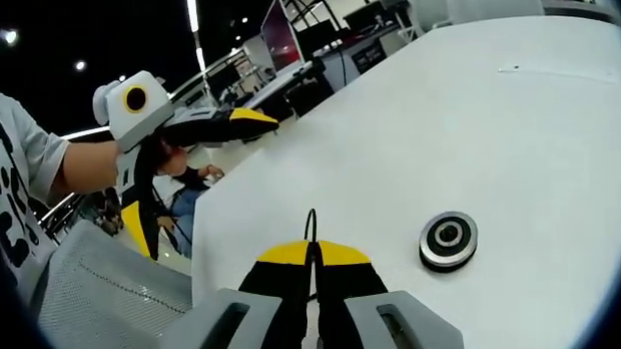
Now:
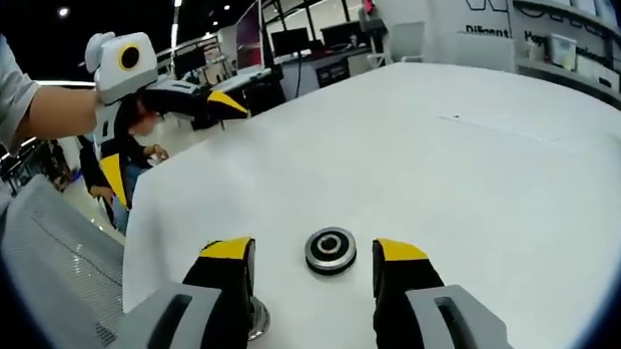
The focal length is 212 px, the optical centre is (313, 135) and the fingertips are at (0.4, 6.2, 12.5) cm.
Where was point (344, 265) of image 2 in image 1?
[466, 257]
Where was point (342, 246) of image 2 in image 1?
[463, 234]
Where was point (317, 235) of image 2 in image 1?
[432, 224]
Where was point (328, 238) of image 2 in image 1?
[446, 226]
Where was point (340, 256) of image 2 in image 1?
[462, 247]
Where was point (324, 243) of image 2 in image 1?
[442, 233]
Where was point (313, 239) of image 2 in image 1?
[428, 229]
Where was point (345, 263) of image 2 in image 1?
[468, 255]
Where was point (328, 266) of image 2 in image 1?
[449, 262]
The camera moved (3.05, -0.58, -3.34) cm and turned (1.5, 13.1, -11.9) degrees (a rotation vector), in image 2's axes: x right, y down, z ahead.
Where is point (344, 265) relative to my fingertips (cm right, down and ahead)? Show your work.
In image 1: (466, 257)
Lens distortion: too large to triangulate
Estimated depth ≈ 14.1 cm
Right of the camera ≈ 2.4 cm
Down from the camera ≈ 10.0 cm
From the fingertips = (right, down, depth) - fingertips = (2.4, 10.0, 14.1) - (0.4, 6.2, 12.5) = (2.0, 3.8, 1.6) cm
Would the fingertips close on that exact spot? no
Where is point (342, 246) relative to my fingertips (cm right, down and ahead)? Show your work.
In image 1: (463, 234)
Lens distortion: too large to triangulate
Estimated depth ≈ 15.2 cm
Right of the camera ≈ 2.3 cm
Down from the camera ≈ 8.8 cm
From the fingertips = (right, down, depth) - fingertips = (2.3, 8.8, 15.2) - (0.4, 6.2, 12.5) = (1.9, 2.6, 2.7) cm
Would the fingertips close on that exact spot? no
